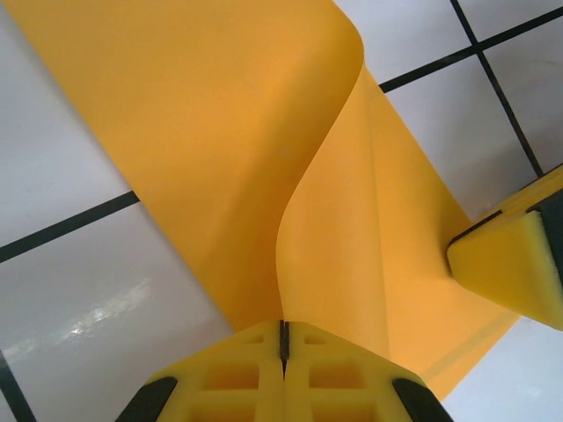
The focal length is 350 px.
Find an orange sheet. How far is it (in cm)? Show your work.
Position in the image: (217, 105)
Opposite edges: (167, 237), (378, 88)
Apparent size = sqrt((378 - 167)^2 + (237 - 88)^2) = 258 px
Actual size: about 9.4 cm
Depth = focal length * actual size / apparent size = 350 * 9.4 / 258 = 12.8 cm
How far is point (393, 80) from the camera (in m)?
0.134
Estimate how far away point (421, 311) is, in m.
0.126
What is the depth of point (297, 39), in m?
0.126
